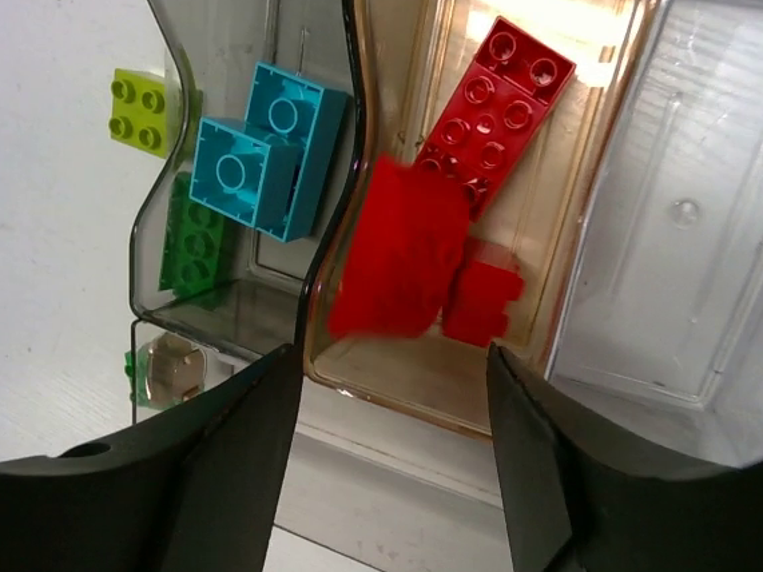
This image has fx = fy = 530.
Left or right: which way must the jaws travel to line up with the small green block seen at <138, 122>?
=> left
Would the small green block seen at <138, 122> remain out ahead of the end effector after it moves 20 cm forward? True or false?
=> false
